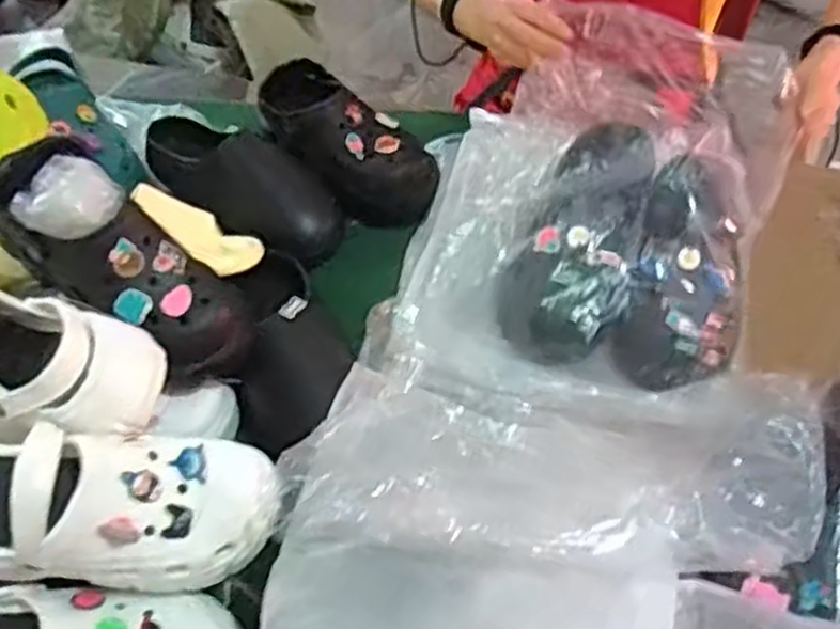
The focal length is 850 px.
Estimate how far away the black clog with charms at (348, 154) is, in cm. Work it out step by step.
Opposite edges: (259, 85), (426, 211)
Actual span ≈ 23.7 cm
Span in the image = √((426 - 259)² + (211 - 85)²) = 209 px
Depth = focal length · actual span / span in the image = 850 · 23.7 / 209 = 96.4 cm
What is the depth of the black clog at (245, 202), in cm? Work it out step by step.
Opposite edges: (149, 124), (341, 243)
Actual span ≈ 24.7 cm
Span in the image = √((341 - 149)² + (243 - 124)²) = 226 px
Depth = focal length · actual span / span in the image = 850 · 24.7 / 226 = 92.9 cm
